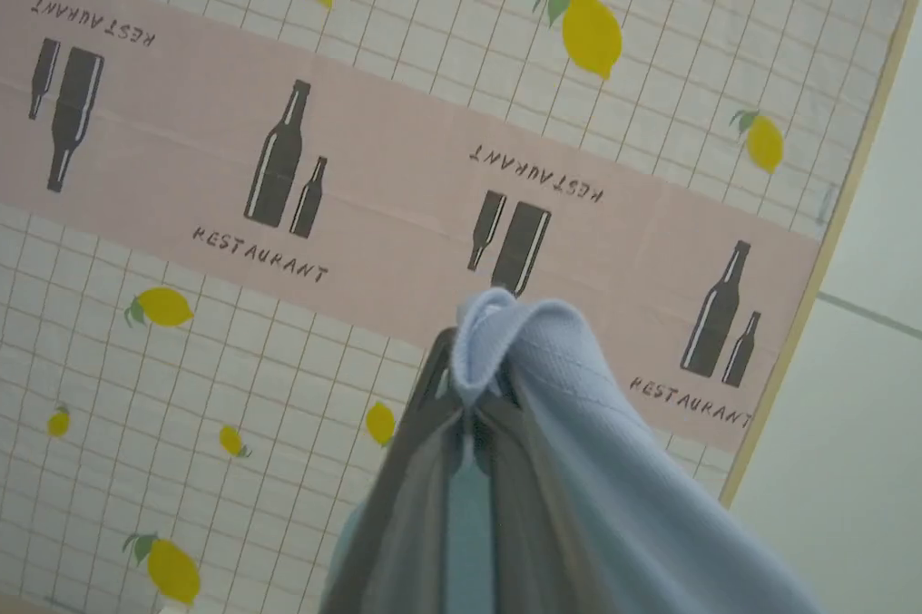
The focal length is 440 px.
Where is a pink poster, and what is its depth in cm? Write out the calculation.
Position in the image: (143, 123)
Opposite edges: (302, 305), (379, 78)
Span in the image = √((379 − 302)² + (305 − 78)²) = 240 px
Real span ≈ 29.5 cm
Depth = focal length × real span / span in the image = 440 × 29.5 / 240 = 54.1 cm
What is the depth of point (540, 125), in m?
0.541
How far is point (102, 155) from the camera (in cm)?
53.7
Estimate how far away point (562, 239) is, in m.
0.555
